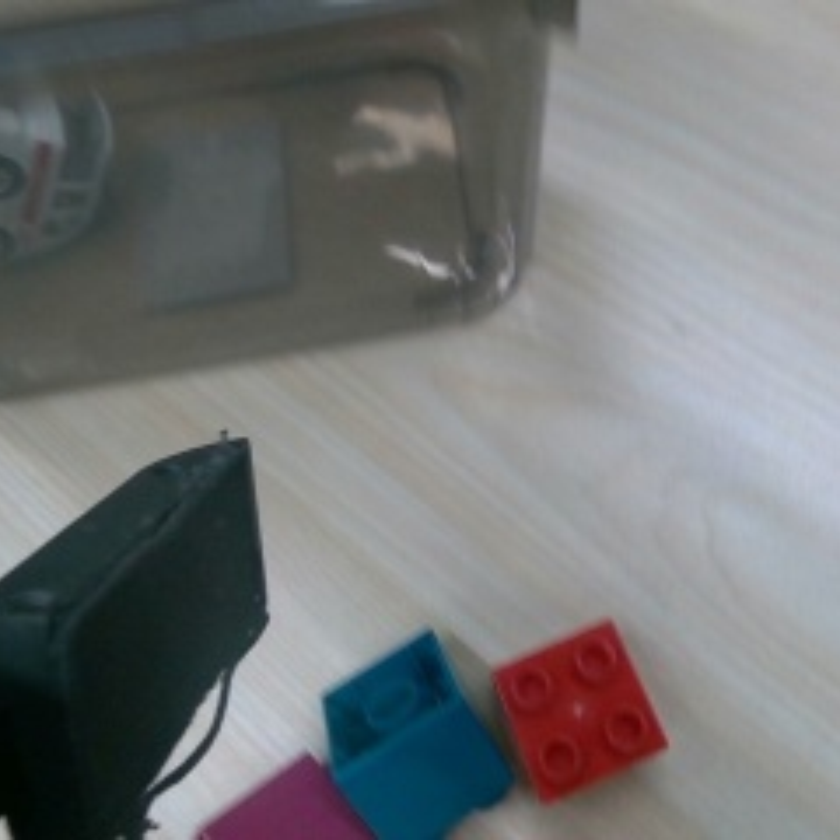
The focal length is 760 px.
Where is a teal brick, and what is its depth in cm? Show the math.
Location: (414, 743)
Endpoints: (340, 793), (473, 708)
Size in the image = √((473 − 340)² + (793 − 708)²) = 158 px
Actual size ≈ 3.3 cm
Distance from the camera = focal length × actual size / size in the image = 760 × 3.3 / 158 = 15.9 cm
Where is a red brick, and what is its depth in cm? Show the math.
Location: (582, 705)
Endpoints: (546, 645), (604, 776)
Size in the image = √((604 − 546)² + (776 − 645)²) = 143 px
Actual size ≈ 3.1 cm
Distance from the camera = focal length × actual size / size in the image = 760 × 3.1 / 143 = 16.5 cm
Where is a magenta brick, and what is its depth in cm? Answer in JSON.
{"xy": [295, 806], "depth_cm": 16.8}
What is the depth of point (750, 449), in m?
0.22
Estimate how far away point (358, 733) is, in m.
0.18
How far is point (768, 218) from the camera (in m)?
0.25
